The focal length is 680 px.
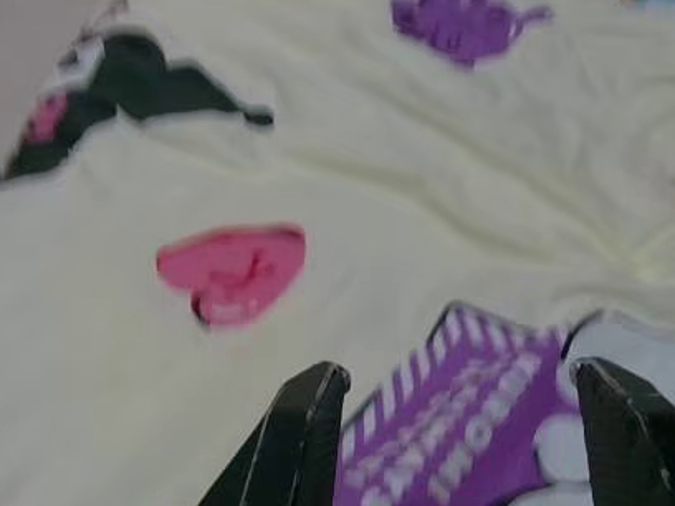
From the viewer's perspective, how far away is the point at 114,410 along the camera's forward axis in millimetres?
266

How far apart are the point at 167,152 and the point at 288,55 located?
12.4 centimetres

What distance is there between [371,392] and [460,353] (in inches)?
1.49

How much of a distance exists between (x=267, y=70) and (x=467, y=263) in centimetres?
22.6

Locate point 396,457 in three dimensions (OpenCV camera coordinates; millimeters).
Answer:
(20, 69, 227)

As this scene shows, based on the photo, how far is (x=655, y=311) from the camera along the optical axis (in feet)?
0.85

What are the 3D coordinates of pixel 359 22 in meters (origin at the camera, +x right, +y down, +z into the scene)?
(0.017, -0.168, 0.499)

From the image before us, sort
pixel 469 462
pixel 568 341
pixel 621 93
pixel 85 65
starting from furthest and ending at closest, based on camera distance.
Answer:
pixel 85 65 → pixel 621 93 → pixel 568 341 → pixel 469 462

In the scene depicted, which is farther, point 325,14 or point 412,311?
point 325,14

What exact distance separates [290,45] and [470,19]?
0.427 ft

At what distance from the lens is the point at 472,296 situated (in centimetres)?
28.4

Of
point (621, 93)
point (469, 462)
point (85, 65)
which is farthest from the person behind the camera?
point (85, 65)

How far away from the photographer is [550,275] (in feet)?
0.95

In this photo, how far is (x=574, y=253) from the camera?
0.30 meters

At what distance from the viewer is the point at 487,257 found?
304 mm

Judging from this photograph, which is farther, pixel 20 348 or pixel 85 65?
pixel 85 65

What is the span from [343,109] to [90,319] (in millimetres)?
194

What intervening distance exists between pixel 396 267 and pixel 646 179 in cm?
14.4

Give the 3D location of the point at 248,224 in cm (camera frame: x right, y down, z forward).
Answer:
(-4.3, -1.4, 34.3)

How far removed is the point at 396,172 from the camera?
1.187 ft

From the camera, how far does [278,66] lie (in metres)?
0.46

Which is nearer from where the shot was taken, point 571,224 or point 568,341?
point 568,341

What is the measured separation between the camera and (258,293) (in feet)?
1.00
